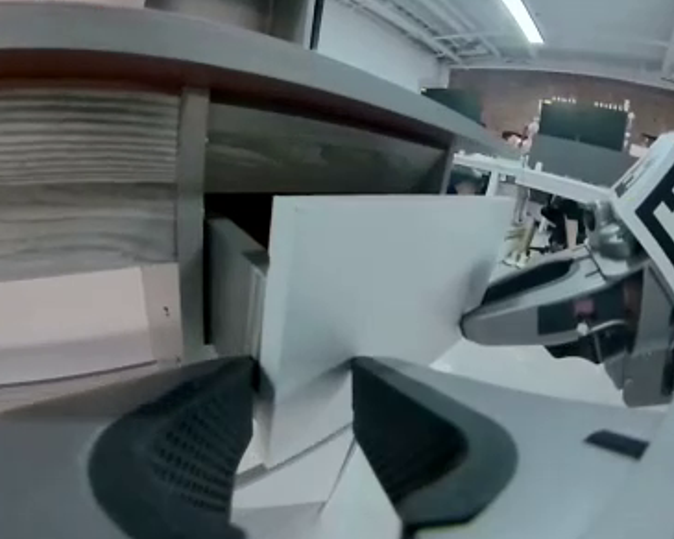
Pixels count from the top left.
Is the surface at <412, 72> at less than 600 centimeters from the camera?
yes
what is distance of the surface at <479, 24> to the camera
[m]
roughly 2.79 meters
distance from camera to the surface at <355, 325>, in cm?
roughly 12 centimeters
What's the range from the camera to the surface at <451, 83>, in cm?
roughly 425 centimeters
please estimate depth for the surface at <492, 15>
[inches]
roughly 98 inches
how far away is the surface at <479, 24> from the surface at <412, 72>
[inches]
roughly 50 inches
